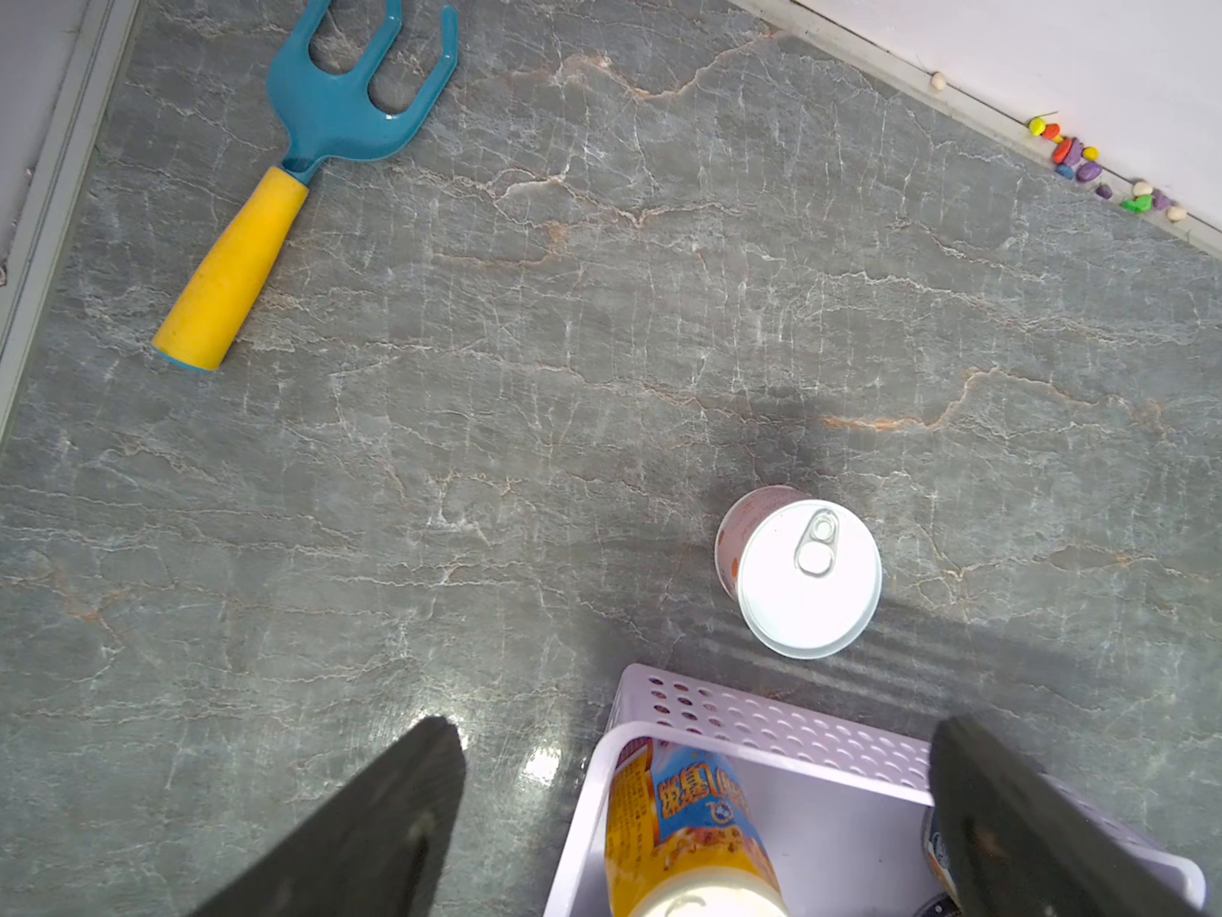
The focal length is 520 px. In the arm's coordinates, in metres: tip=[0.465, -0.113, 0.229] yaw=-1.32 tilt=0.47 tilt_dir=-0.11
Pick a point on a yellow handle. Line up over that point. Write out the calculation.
Yellow handle: at (239, 268)
Where the gripper would land: (623, 533)
Gap right in the image ≈ -0.189 m
Gap up in the image ≈ 0.132 m
Image right, in the arm's axes = (cos(yaw), sin(yaw)) = (cos(-1.32), sin(-1.32)) = (0.248, -0.969)
Image up, in the arm's axes = (-sin(yaw), cos(yaw)) = (0.969, 0.248)
Move = gap right · image right + gap up · image up = -0.189 · (0.248, -0.969) + 0.132 · (0.969, 0.248) = (0.081, 0.216) m
New position = tip + move = (0.465, -0.113) + (0.081, 0.216) = (0.546, 0.103) m
Length of the move = √(0.081² + 0.216²) = 0.231 m
Lined up to begin with (within 0.02 m)? 0.231 ≥ 0.02, so no
